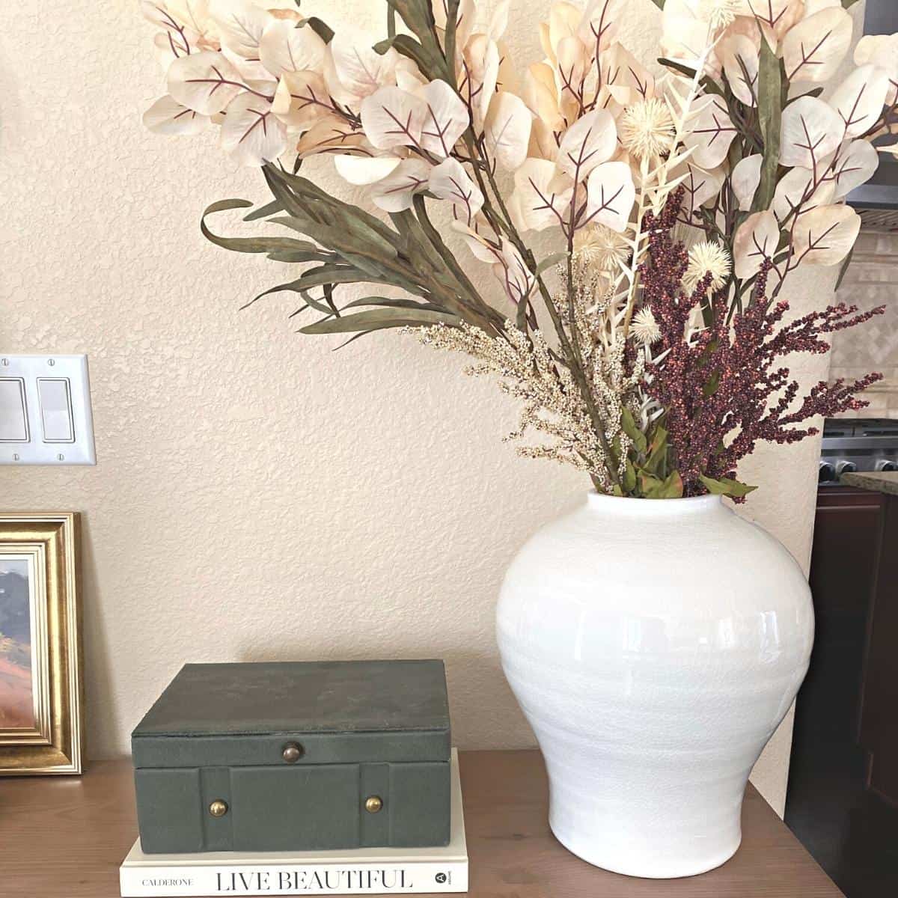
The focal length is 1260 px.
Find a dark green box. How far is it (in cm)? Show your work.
Position in the image: (295, 758)
Endpoints: (136, 771), (449, 744)
Apparent size = √((449 - 136)² + (771 - 744)²) = 314 px
Real size ≈ 26.7 cm
Distance from the camera = focal length · real size / apparent size = 1260 · 26.7 / 314 = 107.1 cm
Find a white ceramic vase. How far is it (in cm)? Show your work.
Position in the image: (652, 673)
Endpoints: (645, 875), (658, 501)
Apparent size = √((658 - 645)² + (875 - 501)²) = 374 px
Real size ≈ 30.9 cm
Distance from the camera = focal length · real size / apparent size = 1260 · 30.9 / 374 = 104.1 cm
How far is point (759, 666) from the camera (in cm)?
102.1
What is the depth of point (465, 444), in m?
1.307
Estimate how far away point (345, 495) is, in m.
1.307
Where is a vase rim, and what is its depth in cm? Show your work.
Position in the image: (652, 504)
Endpoints: (587, 502), (721, 504)
Apparent size = √((721 - 587)² + (504 - 502)²) = 134 px
Real size ≈ 11.4 cm
Distance from the camera = focal length · real size / apparent size = 1260 · 11.4 / 134 = 107.2 cm
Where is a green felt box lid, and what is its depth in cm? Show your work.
Position in the image: (298, 714)
Endpoints: (134, 730), (446, 706)
Apparent size = √((446 - 134)² + (730 - 706)²) = 313 px
Real size ≈ 27.4 cm
Distance from the camera = focal length · real size / apparent size = 1260 · 27.4 / 313 = 110.3 cm
